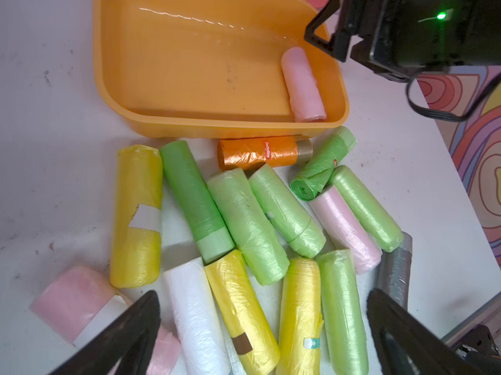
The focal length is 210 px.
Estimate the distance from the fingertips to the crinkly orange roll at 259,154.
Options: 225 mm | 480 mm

225 mm

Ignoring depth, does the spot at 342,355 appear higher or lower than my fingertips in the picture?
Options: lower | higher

lower

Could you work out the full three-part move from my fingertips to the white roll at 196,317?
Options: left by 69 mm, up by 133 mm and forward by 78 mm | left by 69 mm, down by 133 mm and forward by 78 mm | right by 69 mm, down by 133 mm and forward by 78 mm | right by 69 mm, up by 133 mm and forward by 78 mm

left by 69 mm, down by 133 mm and forward by 78 mm

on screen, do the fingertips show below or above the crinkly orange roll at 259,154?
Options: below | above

below

